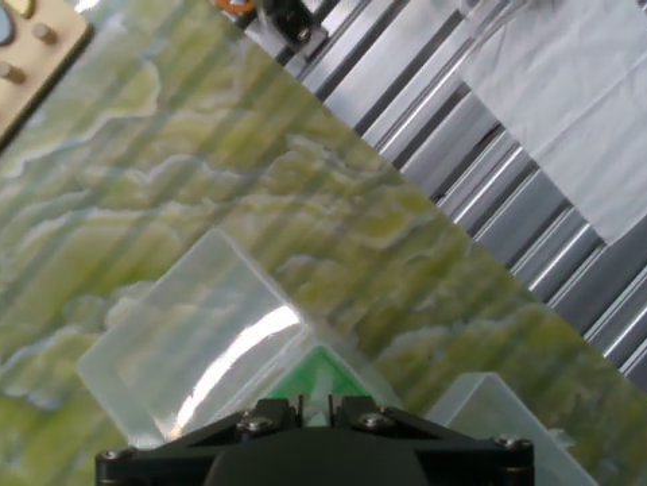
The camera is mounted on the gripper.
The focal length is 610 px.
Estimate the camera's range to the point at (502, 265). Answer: Roughly 18.8 inches.
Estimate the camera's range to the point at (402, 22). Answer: Roughly 18.2 inches.
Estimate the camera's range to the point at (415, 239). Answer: Roughly 18.6 inches.
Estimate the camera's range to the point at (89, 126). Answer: Roughly 18.2 inches.
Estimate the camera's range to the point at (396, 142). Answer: Roughly 18.5 inches.
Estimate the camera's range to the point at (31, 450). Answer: Roughly 18.9 inches.
